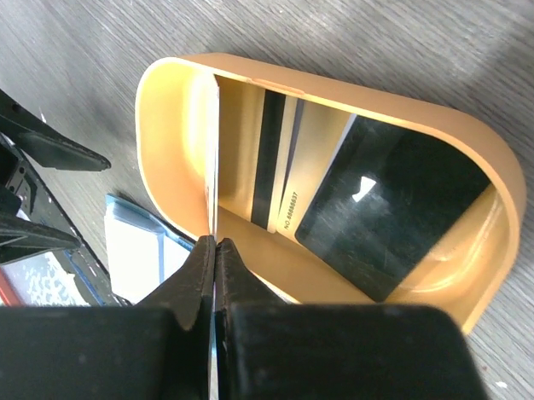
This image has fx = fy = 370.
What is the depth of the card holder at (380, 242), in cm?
17.7
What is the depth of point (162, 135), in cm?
23.3
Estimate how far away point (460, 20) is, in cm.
13.4
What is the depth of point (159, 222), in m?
0.318
